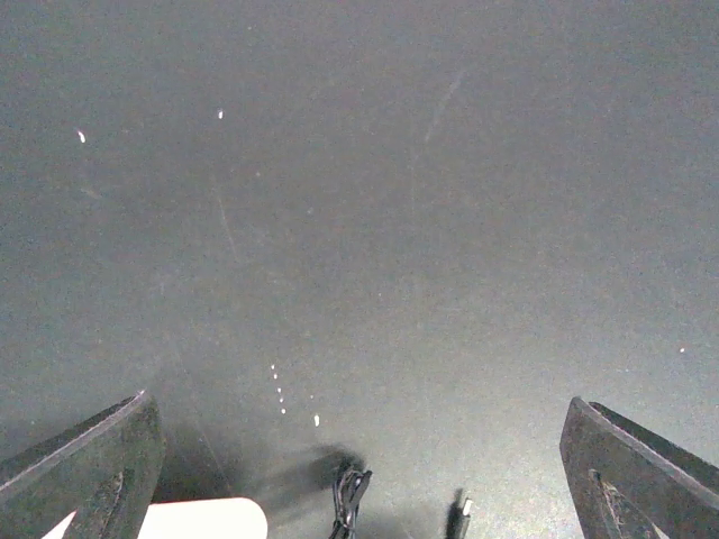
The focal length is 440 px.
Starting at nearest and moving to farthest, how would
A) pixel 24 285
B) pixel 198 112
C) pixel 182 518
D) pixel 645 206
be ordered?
pixel 182 518
pixel 24 285
pixel 198 112
pixel 645 206

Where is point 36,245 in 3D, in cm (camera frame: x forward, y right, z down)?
(25.9, -19.3, -1.6)

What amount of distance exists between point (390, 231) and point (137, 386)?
0.179 m

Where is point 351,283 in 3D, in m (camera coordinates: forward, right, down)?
(0.281, -0.006, 0.007)

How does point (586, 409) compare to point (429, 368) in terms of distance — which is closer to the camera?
point (586, 409)

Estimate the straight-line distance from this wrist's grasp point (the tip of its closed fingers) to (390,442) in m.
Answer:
0.187

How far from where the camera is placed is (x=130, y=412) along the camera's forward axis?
8.4 centimetres

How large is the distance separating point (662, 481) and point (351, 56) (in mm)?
309

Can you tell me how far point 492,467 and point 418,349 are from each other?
87 millimetres

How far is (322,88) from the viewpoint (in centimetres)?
30.1

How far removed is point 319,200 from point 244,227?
0.051 m

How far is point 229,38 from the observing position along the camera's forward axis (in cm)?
29.8

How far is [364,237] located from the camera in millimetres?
288

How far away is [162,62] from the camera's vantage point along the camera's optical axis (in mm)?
289

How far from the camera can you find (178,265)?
268mm

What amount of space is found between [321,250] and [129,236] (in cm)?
11.7

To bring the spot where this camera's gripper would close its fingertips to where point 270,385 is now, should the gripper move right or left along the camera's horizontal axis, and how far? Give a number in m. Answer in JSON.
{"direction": "left", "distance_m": 0.055}

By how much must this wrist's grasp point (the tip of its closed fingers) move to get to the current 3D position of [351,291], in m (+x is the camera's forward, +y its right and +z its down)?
(0.184, -0.007, -0.021)

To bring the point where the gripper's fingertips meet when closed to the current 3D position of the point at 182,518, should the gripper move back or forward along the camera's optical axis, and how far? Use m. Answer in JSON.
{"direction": "forward", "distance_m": 0.111}

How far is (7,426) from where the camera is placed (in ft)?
0.791

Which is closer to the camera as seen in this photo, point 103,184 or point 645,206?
point 103,184

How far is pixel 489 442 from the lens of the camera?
0.276 meters

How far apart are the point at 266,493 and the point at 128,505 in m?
0.191

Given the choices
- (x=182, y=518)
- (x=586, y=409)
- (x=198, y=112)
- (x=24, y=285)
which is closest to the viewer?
(x=586, y=409)

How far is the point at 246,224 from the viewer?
278 millimetres

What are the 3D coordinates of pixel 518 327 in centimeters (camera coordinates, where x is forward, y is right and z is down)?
(29.2, 10.5, 3.6)

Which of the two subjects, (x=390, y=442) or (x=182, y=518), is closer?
(x=182, y=518)
